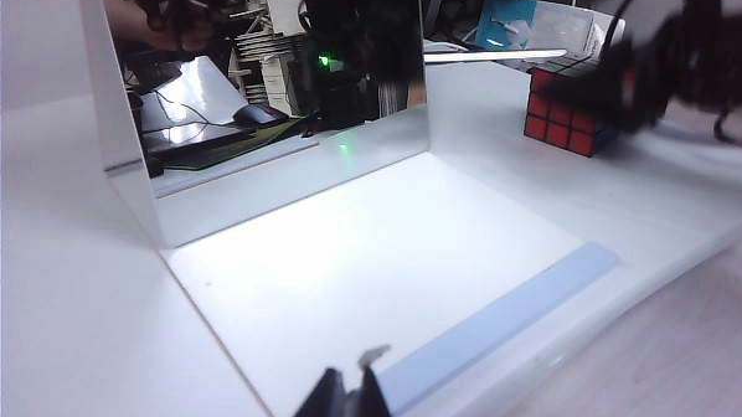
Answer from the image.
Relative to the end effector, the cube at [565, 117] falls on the right.
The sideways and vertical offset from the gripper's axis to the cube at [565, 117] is 12.4 cm right and 9.6 cm down.
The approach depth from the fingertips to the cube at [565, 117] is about 32.1 cm.
